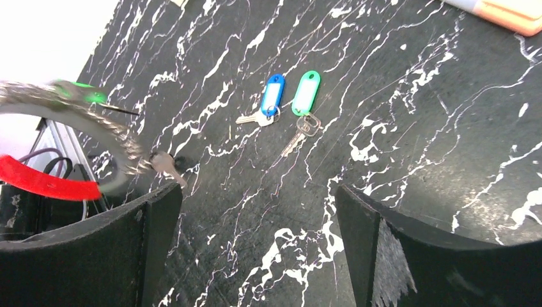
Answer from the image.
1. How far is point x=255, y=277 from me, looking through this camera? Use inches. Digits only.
11.2
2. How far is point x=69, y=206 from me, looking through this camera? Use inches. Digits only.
17.1
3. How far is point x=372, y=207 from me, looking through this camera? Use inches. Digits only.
4.0
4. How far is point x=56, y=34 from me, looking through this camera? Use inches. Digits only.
21.0
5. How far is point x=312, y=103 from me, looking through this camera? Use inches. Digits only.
11.1
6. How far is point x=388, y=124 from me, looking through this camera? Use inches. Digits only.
9.5
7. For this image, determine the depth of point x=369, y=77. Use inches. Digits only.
10.1
